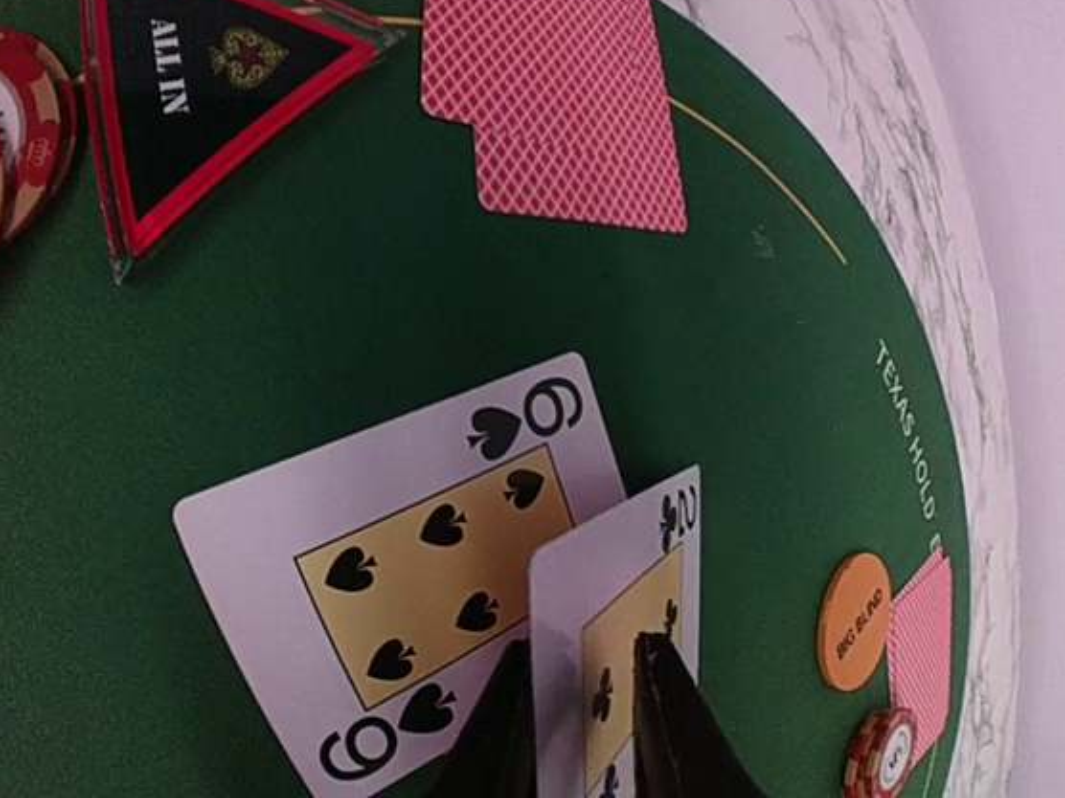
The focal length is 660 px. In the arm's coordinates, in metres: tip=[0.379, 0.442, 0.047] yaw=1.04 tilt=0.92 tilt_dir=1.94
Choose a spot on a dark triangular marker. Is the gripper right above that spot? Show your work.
Dark triangular marker: pixel (207, 50)
Spot straight below the gripper: (589, 668)
Gap right in the image ≈ -0.063 m
Gap up in the image ≈ 0.100 m
Image right, in the arm's axes = (cos(yaw), sin(yaw)) = (cos(1.04), sin(1.04)) = (0.506, 0.862)
Image up, in the arm's axes = (-sin(yaw), cos(yaw)) = (-0.862, 0.506)
Move = gap right · image right + gap up · image up = -0.063 · (0.506, 0.862) + 0.100 · (-0.862, 0.506) = (-0.118, -0.004) m
New position = tip + move = (0.379, 0.442) + (-0.118, -0.004) = (0.261, 0.438) m
Distance to move = √((-0.118)² + (-0.004)²) = 0.118 m
Lined up (within 0.02 m)? 0.118 ≥ 0.02, so no
